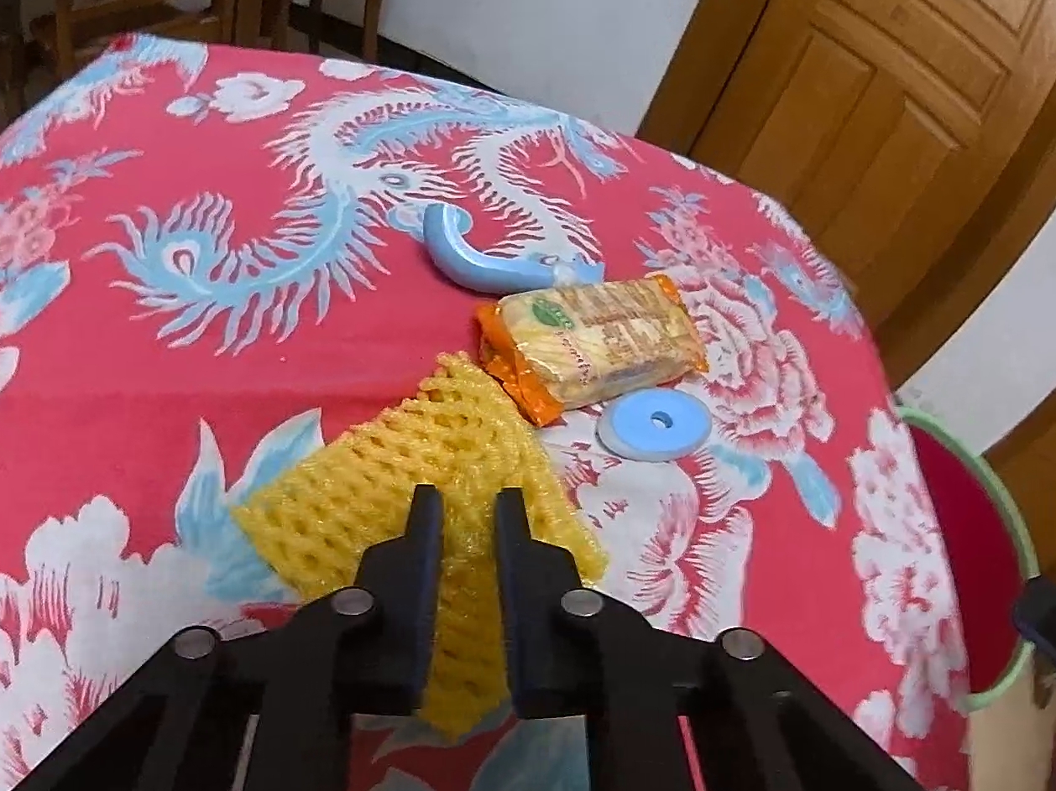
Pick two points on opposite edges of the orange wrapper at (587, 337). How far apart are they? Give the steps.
Physical span ≈ 4.4 cm
Endpoints: (570, 284), (608, 400)
Span in the image = √((608 - 570)² + (400 - 284)²) = 122 px
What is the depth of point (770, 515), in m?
0.17
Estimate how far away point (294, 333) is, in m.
0.17
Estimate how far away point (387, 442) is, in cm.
14.5
